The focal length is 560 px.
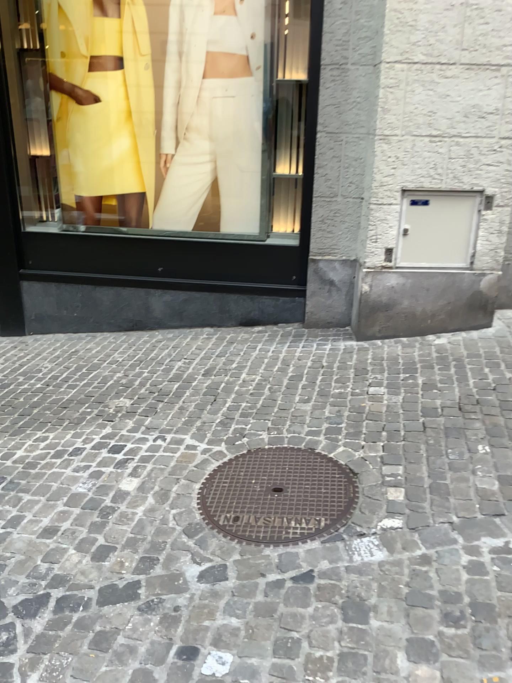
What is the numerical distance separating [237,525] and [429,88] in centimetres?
295

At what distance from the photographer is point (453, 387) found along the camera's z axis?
3277 mm

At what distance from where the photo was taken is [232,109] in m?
4.27

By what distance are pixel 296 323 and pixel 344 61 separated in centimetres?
195

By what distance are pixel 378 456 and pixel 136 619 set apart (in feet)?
4.47

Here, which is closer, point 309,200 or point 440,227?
point 440,227

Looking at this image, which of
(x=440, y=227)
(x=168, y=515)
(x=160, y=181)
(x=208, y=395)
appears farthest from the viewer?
(x=160, y=181)

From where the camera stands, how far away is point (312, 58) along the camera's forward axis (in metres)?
3.98

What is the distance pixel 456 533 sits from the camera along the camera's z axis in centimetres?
221

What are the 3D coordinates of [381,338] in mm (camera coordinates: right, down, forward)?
(938, 36, 4191)

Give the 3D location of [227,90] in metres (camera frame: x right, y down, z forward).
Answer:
(-0.21, -1.82, 4.23)

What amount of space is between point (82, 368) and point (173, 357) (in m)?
0.66

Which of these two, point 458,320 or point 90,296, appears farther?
point 90,296

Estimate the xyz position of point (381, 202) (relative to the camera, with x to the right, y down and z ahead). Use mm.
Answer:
(860, -893, 3844)

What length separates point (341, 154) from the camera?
13.4ft

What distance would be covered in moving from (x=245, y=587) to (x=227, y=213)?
10.3 ft

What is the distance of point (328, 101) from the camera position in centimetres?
402

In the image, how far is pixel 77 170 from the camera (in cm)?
459

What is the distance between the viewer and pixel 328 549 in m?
2.19

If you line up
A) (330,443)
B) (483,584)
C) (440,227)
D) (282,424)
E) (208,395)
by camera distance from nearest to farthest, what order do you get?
(483,584) < (330,443) < (282,424) < (208,395) < (440,227)

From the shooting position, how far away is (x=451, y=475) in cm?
256

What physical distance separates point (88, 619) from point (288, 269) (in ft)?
10.1

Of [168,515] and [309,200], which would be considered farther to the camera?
[309,200]
